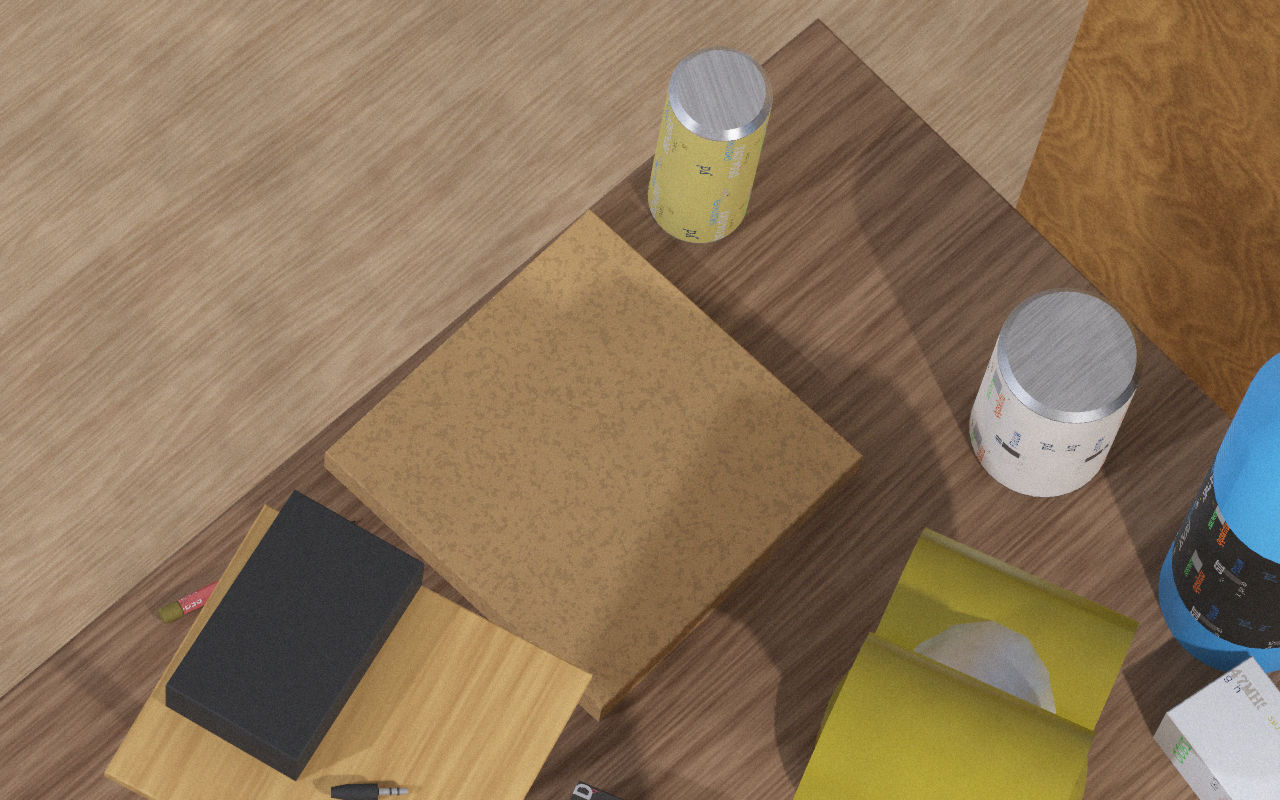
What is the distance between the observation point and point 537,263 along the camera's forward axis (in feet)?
8.98

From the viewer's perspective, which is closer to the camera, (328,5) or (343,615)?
(343,615)

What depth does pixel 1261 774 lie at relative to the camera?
264.0cm

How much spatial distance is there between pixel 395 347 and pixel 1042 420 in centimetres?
99.5

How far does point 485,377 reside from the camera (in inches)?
106.68

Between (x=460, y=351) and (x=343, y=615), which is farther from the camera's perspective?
(x=460, y=351)

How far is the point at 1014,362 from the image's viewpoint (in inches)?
103.92

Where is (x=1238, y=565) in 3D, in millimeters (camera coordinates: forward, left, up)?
(2586, -294, -81)

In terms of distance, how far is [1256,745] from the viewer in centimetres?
264.6

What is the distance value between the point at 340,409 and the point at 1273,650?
1022mm

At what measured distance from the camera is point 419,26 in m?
3.66

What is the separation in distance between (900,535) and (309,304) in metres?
0.93

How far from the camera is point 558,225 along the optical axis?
360.7 centimetres

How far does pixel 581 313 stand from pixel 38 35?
100.1 centimetres

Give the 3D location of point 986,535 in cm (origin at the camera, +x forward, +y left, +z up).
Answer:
(272.2, -17.9, -7.0)

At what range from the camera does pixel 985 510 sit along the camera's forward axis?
8.946 feet

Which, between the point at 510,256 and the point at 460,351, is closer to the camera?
the point at 460,351
